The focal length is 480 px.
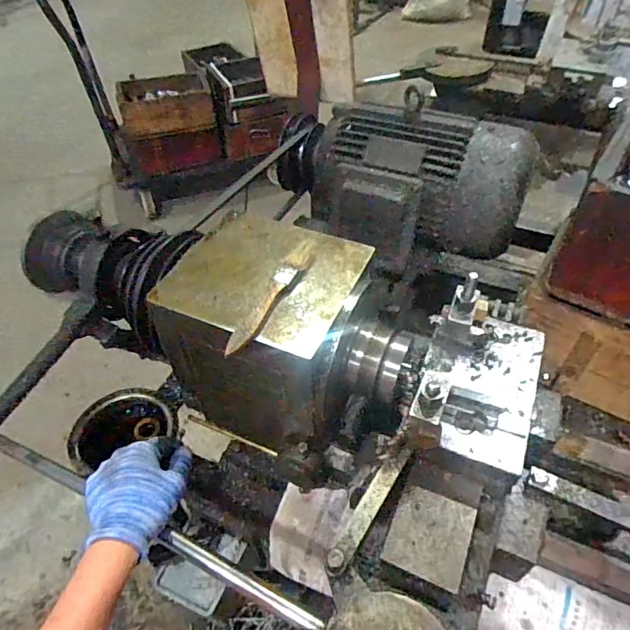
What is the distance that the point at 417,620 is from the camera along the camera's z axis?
14.56 inches

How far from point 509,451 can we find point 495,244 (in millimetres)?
330

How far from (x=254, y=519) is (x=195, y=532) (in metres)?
0.08

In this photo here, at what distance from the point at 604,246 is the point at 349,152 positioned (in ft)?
1.18

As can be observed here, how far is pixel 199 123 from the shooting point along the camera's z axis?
2.10 m

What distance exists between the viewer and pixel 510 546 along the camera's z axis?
0.43m

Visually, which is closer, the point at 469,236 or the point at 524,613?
the point at 524,613

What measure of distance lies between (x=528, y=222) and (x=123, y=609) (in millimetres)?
1253

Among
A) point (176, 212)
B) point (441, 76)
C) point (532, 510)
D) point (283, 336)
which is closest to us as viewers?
point (283, 336)

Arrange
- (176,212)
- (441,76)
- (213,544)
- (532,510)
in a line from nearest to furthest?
(532,510) < (213,544) < (441,76) < (176,212)

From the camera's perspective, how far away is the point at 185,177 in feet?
7.14

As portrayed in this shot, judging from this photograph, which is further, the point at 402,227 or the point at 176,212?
the point at 176,212

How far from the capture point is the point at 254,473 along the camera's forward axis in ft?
2.13

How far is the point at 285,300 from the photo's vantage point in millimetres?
435

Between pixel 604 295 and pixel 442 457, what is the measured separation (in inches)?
11.34

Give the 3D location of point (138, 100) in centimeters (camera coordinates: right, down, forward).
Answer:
(-74.5, -90.5, 201.5)

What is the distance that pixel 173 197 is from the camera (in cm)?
219.1

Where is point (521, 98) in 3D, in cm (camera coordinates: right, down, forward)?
(50.7, -53.2, 117.3)

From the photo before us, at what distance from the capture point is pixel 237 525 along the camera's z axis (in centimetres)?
63.2

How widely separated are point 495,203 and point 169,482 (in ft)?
1.71

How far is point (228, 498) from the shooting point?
640 millimetres

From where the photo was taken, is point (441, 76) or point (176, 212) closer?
point (441, 76)

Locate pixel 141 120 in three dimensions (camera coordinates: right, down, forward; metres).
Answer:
(-0.751, -0.842, 2.065)
